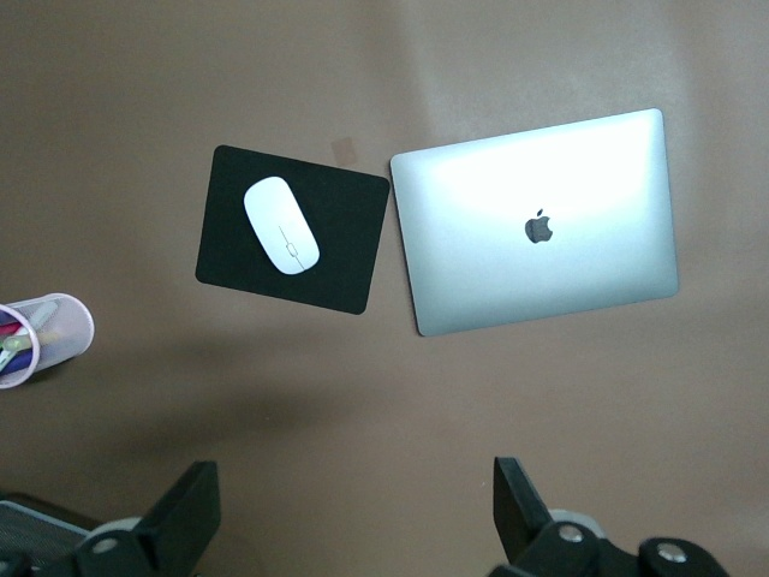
Going by the hand-eye camera, the hand must shift toward the white mouse up.
Going by the hand-eye camera, the hand must shift toward the black mousepad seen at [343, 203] up.
Going by the hand-eye camera, the hand must shift toward the silver-grey laptop up.
Relative to the end effector, the white mouse falls on the left.
The black mousepad lies to the gripper's left.
Relative to the jaws, the side-to-side position of the silver-grey laptop is 19.0 centimetres right.
